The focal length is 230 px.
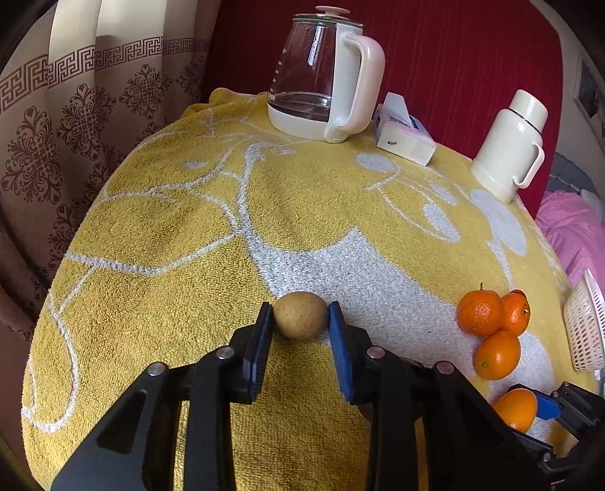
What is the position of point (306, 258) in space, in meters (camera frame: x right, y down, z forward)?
(0.004, 0.006, 0.160)

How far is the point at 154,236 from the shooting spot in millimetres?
146

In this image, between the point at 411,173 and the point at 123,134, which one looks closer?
the point at 411,173

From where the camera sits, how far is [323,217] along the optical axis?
189 mm

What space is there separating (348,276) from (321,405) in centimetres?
8.7

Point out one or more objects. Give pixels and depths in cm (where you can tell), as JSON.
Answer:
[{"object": "brown kiwi", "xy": [300, 315], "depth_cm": 10.9}, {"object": "basket", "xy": [584, 333]}]

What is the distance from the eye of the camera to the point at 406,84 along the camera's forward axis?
627mm

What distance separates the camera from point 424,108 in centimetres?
66.6

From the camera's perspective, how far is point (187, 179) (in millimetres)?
191

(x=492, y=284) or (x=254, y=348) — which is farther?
(x=492, y=284)

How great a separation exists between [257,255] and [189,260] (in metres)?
0.046

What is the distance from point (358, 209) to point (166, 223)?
163 millimetres

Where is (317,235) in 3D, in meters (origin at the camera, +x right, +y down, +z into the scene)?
(0.013, -0.010, 0.176)

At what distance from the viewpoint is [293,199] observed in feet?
0.639

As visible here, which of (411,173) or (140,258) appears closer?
(140,258)

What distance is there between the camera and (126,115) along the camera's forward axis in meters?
0.367

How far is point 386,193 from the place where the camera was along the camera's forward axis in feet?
0.742

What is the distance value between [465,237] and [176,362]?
0.934ft
